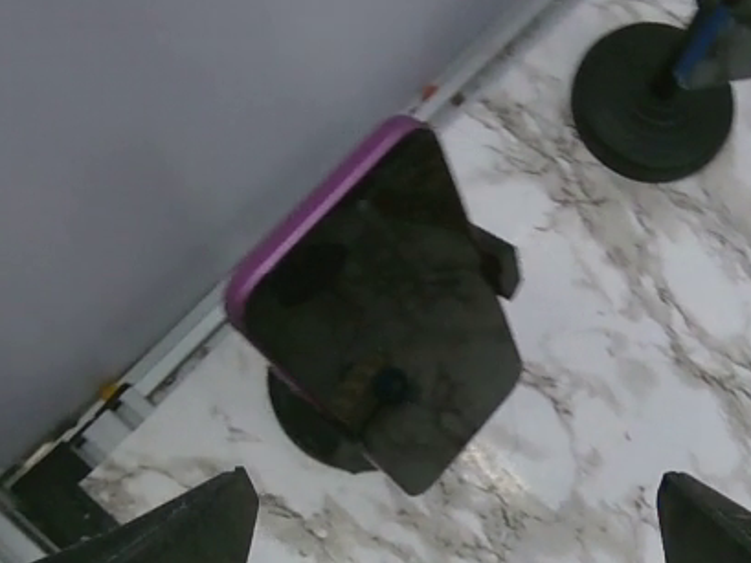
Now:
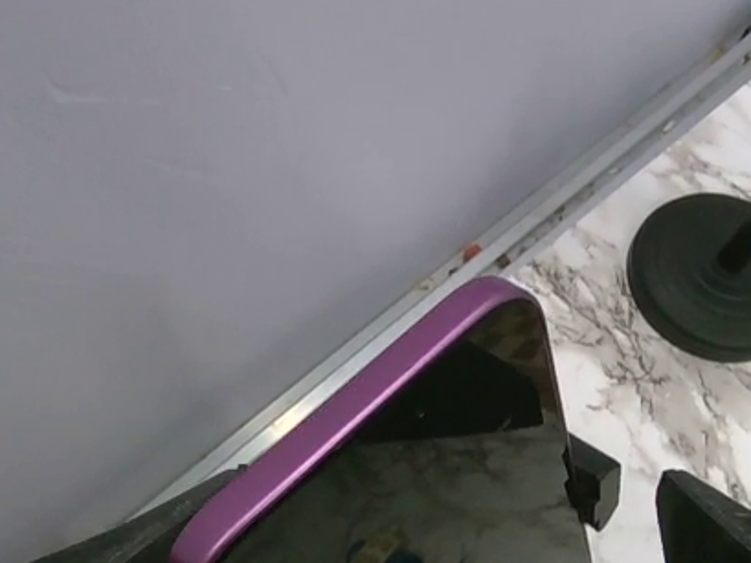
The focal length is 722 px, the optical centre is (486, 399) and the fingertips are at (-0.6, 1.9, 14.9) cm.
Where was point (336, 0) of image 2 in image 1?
out of view
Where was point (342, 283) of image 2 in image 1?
[312, 129]
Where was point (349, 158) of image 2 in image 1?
[303, 13]
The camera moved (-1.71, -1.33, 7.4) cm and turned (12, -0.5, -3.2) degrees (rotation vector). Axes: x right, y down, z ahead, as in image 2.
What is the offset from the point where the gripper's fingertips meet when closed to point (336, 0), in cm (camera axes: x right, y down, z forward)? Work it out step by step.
Same point in image 1: out of view, so can't triangulate
Estimated depth ~ 23.5 cm
Right of the camera = (x - centre x) * depth / focal length = (336 - 486) * 23.5 / 722 = -4.9 cm
Down from the camera = (y - centre y) * depth / focal length = (0 - 399) * 23.5 / 722 = -13.0 cm
From the fingertips = (right, down, depth) - fingertips = (-4.9, -13.0, 23.5) - (-0.6, 1.9, 14.9) = (-4.3, -14.9, 8.6) cm
Would closing now pinch that exact spot? no
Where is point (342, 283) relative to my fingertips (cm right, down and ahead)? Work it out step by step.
Same point in image 1: (312, 129)
Lens distortion: small
With the camera's turn undone = (312, 129) rotated by (-12, 0.5, 3.2) degrees = (338, 283)
Shift in x = 338 - 342 = -4 px, too small to triangulate
Estimated depth ~ 37.2 cm
Right of the camera = (x - centre x) * depth / focal length = (342 - 486) * 37.2 / 722 = -7.4 cm
Down from the camera = (y - centre y) * depth / focal length = (283 - 399) * 37.2 / 722 = -6.0 cm
From the fingertips = (right, down, depth) - fingertips = (-7.4, -6.0, 37.2) - (-0.6, 1.9, 14.9) = (-6.8, -7.9, 22.3) cm
Would closing now pinch that exact spot? no
